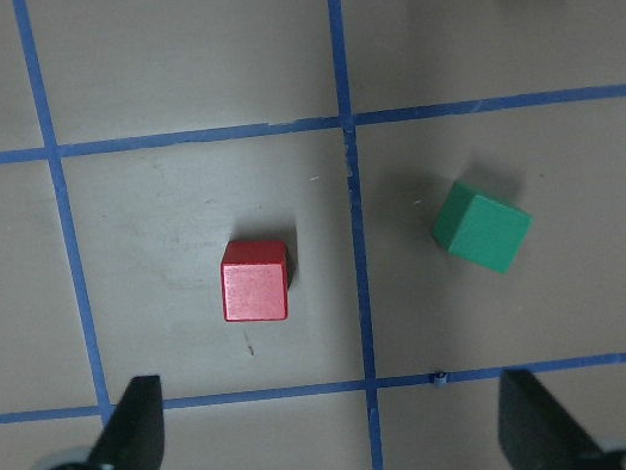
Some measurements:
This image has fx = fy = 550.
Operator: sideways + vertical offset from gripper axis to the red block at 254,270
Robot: left: 1.4 in, down: 1.3 in
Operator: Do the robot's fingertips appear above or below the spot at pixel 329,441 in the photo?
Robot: above
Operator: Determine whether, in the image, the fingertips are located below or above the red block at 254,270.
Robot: below
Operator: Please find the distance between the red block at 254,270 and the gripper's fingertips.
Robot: around 10.1 in
